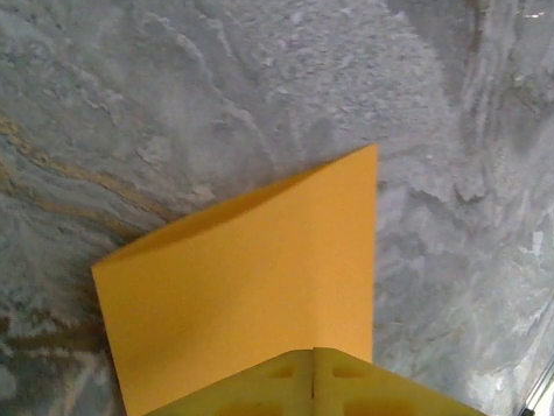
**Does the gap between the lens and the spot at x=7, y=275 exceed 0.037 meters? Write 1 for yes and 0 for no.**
1

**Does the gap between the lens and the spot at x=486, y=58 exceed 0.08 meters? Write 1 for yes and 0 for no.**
1

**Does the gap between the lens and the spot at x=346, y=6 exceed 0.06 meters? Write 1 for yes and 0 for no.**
1

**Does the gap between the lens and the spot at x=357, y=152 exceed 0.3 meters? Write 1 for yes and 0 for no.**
0

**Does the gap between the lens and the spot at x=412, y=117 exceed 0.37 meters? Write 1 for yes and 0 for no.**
0

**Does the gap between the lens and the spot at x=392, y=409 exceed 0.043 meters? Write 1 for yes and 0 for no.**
1

